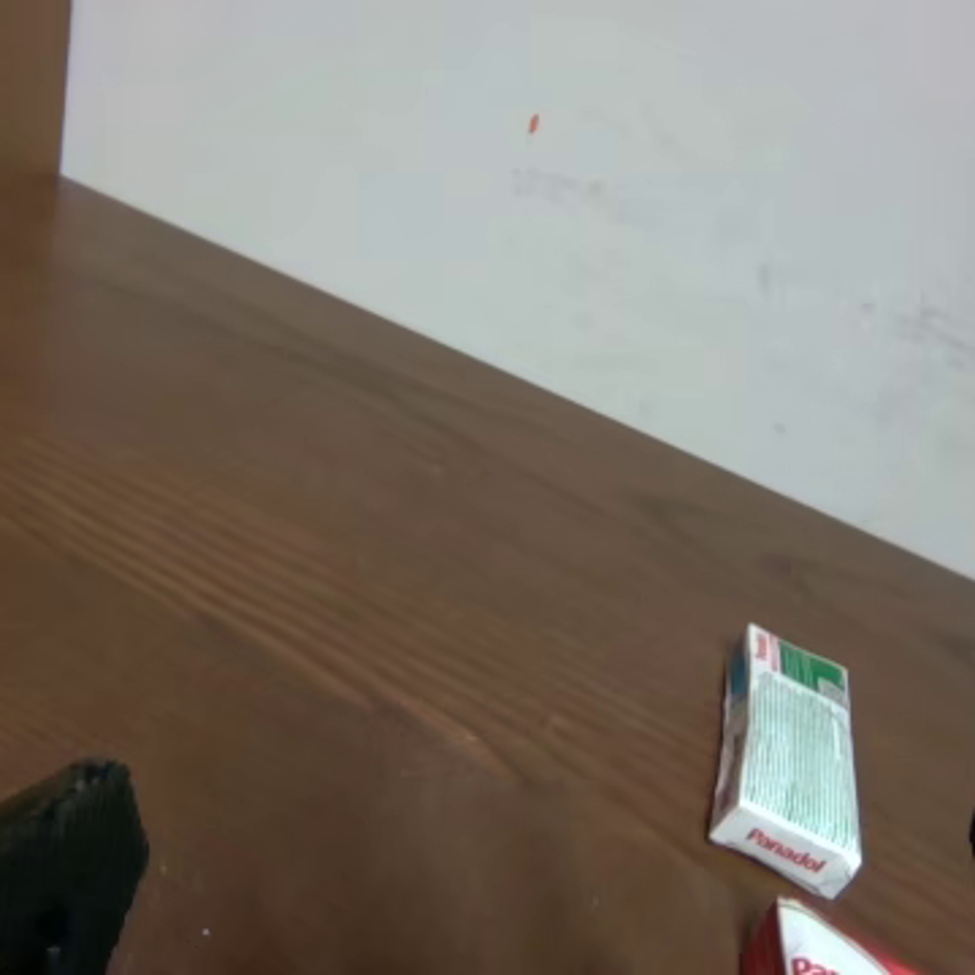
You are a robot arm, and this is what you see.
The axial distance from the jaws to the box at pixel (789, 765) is 7 in.
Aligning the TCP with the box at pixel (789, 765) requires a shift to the right.
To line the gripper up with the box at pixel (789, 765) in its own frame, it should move 4 in to the right and 7 in down.
